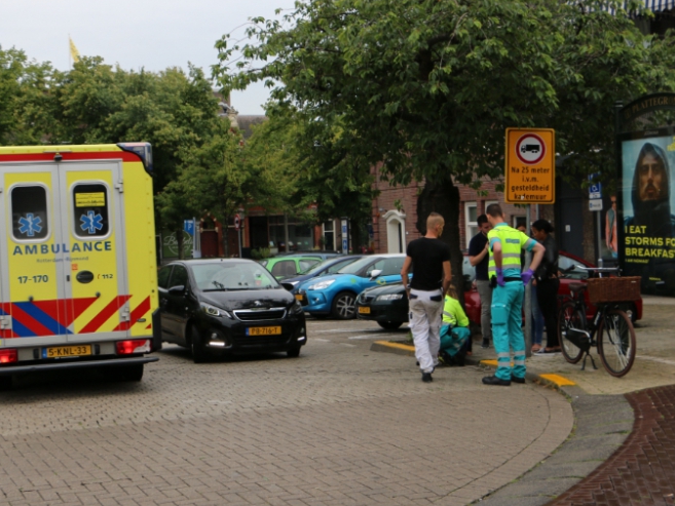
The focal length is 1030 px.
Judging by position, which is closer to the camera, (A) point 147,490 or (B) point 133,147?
(A) point 147,490

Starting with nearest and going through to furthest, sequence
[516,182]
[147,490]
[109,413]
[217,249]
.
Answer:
[147,490] → [109,413] → [516,182] → [217,249]

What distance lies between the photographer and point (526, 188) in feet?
39.7

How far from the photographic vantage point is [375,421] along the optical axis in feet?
29.1

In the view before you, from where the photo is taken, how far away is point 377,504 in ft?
20.0

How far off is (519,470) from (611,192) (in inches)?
399

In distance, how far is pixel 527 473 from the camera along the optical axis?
683cm

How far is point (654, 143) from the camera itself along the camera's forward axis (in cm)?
1131

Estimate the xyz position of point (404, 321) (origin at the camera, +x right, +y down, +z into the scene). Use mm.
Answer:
(1126, 1161, 17419)

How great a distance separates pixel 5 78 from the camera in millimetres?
40587

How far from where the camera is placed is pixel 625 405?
9.03m

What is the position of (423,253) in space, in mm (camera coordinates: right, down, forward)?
(922, -1, 11028)

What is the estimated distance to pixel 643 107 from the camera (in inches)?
454

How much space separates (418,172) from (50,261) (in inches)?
213

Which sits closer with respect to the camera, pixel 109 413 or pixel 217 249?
pixel 109 413

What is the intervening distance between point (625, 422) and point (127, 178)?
594 centimetres

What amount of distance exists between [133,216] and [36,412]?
240cm

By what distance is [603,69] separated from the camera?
47.9 ft

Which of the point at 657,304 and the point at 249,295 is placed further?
the point at 657,304

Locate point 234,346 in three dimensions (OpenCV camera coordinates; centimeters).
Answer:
(-141, 129, 1415)

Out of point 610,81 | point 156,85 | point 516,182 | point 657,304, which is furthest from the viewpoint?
point 156,85

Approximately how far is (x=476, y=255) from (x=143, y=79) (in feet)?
142

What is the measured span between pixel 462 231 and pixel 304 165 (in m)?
20.3
